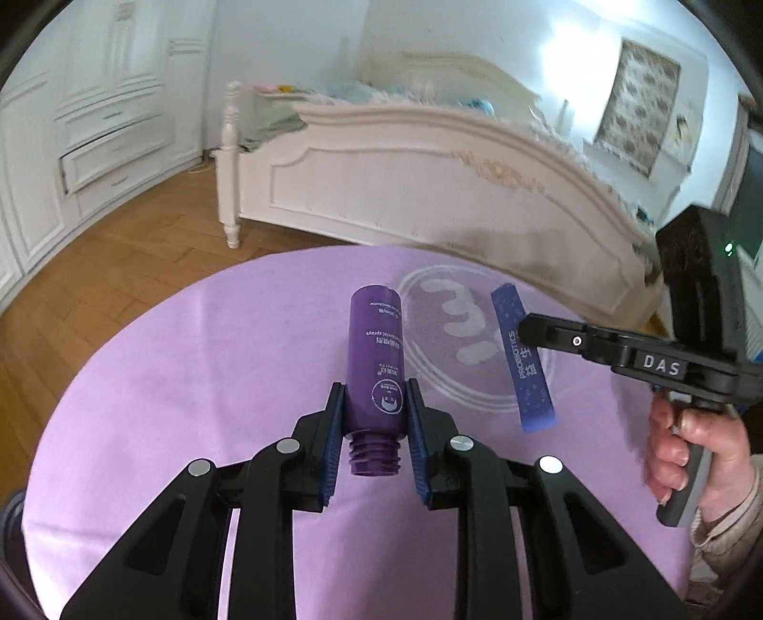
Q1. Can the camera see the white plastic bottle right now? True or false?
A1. False.

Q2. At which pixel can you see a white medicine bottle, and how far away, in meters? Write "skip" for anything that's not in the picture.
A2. skip

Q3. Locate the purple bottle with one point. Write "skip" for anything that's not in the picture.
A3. (375, 353)

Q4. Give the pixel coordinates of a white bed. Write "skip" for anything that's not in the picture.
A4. (429, 191)

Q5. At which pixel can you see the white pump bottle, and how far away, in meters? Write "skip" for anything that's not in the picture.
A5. skip

